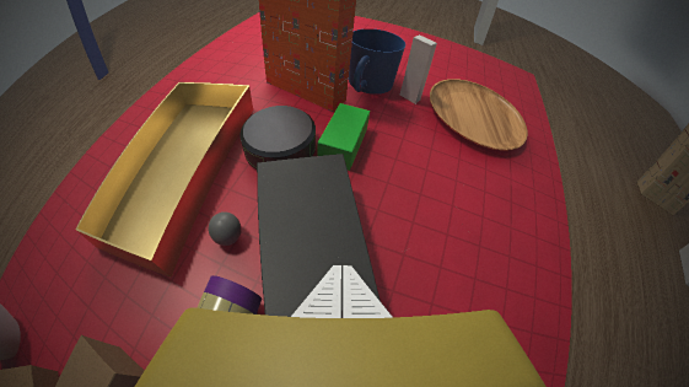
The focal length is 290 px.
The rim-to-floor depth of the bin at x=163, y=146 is 3.9 cm.
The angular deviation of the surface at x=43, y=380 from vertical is 0 degrees.
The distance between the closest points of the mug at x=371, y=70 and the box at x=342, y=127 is 3.9 cm.
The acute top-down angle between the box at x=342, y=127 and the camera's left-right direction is 72 degrees.
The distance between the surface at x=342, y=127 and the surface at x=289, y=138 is 6.1 cm.
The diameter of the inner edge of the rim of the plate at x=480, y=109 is 16.1 cm.
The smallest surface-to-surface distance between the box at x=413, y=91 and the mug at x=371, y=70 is 1.2 cm.
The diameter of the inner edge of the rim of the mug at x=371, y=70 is 7.9 cm.
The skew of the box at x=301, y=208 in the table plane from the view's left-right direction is 79 degrees.
